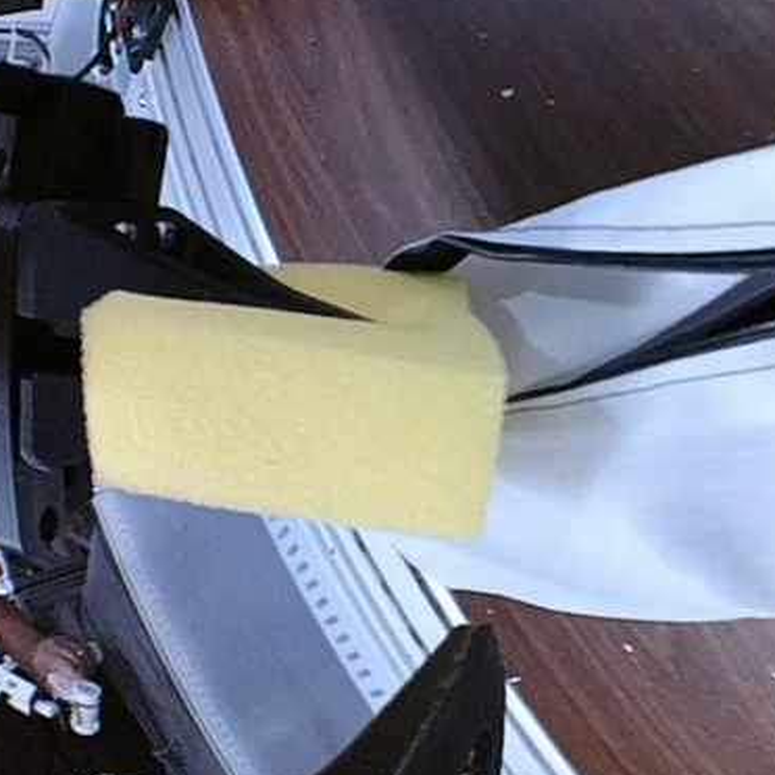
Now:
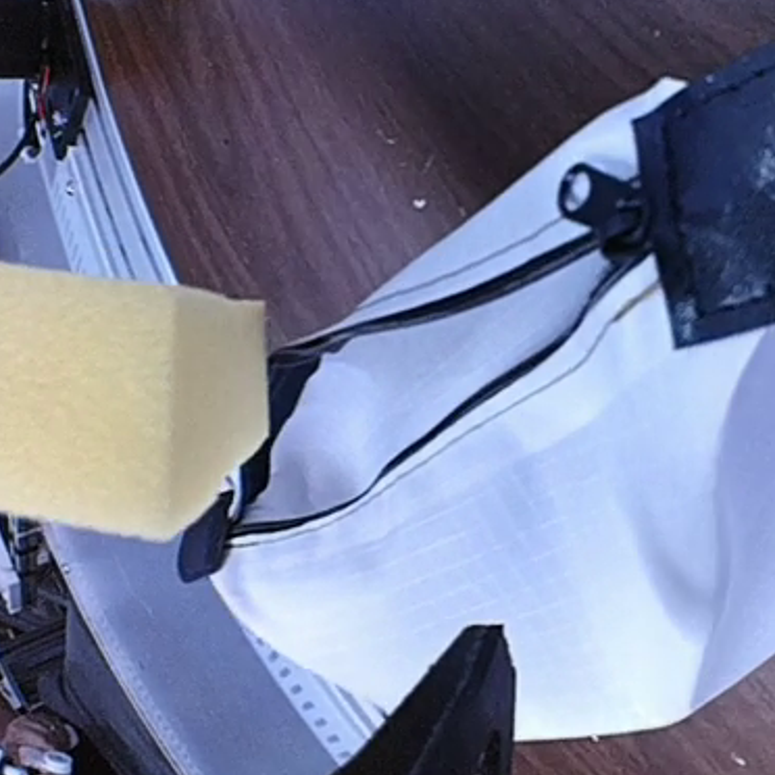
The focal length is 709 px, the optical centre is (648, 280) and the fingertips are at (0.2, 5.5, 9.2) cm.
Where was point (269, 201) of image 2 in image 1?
[353, 99]
